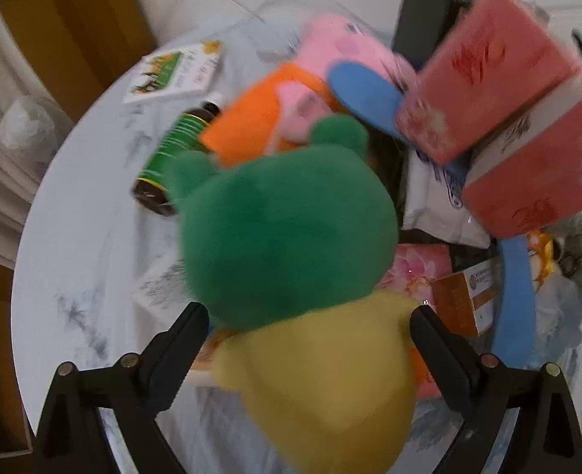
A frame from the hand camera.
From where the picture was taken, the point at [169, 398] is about 0.068m away.
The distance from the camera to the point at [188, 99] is 0.307m.
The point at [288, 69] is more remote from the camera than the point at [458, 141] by 0.058m.
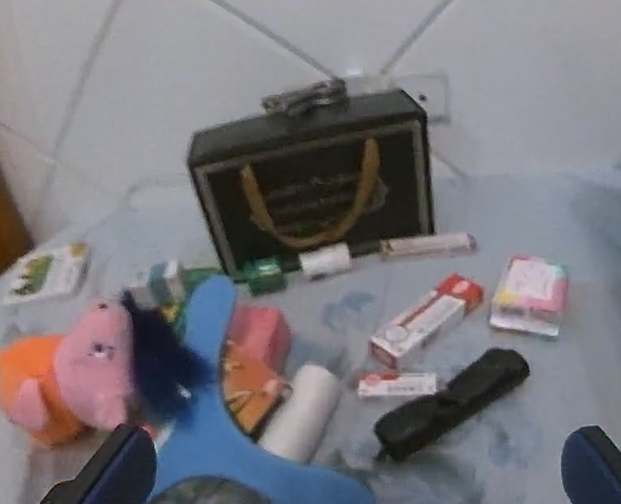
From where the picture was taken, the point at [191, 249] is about 0.739m away.
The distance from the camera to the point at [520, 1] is 0.608m.
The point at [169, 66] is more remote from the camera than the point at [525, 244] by 0.154m.
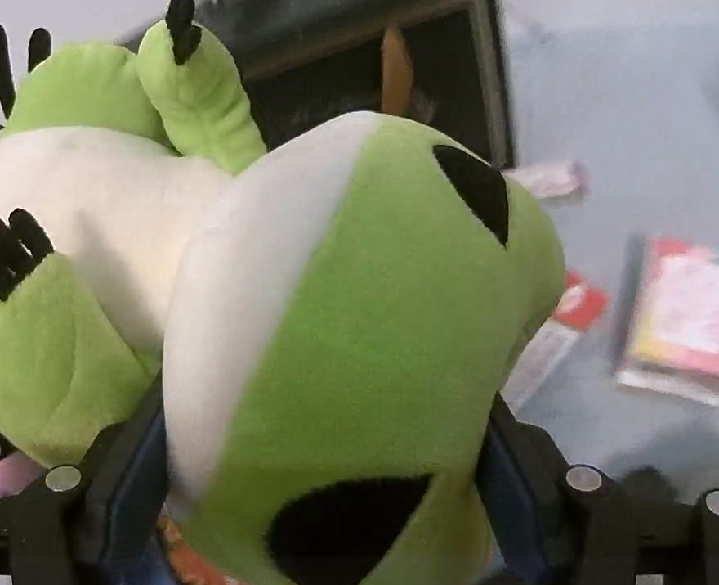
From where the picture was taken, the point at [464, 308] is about 0.096m away.
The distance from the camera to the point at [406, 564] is 0.101m.
